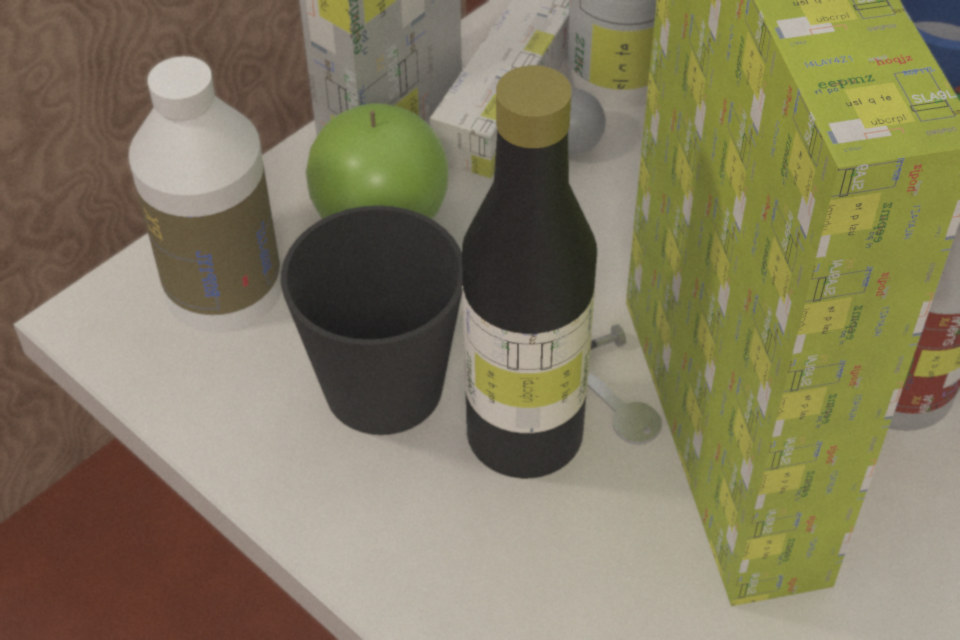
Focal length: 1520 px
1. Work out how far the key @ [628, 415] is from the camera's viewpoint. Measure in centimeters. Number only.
78
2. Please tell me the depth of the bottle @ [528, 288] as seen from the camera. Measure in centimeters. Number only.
65
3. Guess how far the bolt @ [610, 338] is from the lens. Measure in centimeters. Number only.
81
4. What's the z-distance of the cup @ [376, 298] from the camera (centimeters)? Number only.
79
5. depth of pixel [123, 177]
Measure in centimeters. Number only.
137
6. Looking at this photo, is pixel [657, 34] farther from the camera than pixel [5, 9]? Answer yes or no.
no
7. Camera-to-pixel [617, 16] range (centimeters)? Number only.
88
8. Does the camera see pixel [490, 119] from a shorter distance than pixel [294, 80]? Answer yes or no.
yes
